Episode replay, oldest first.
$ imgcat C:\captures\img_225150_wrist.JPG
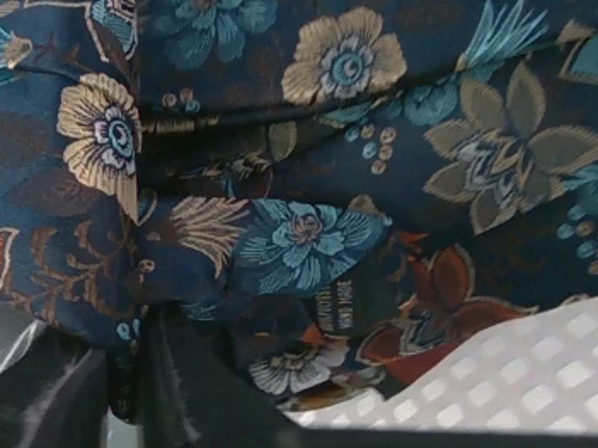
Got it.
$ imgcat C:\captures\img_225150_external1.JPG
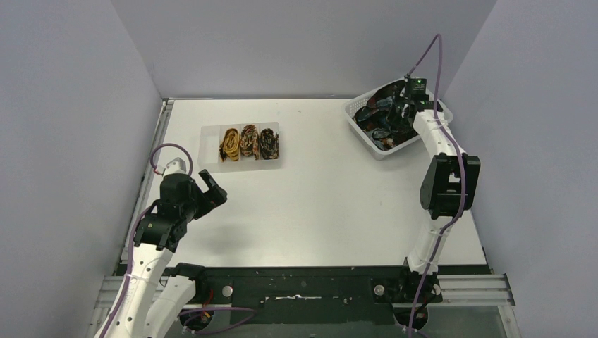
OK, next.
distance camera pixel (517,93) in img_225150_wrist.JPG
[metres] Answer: Roughly 0.166 m
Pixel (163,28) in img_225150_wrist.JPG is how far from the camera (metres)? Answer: Roughly 0.167 m
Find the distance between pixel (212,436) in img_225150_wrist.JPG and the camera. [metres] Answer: Roughly 0.076 m
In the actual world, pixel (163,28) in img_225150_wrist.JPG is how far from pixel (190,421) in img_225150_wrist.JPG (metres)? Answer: Roughly 0.111 m
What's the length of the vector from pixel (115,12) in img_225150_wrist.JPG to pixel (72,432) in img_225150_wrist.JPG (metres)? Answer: Roughly 0.075 m
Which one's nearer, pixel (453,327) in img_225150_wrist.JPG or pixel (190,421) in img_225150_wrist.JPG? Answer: Pixel (190,421) in img_225150_wrist.JPG
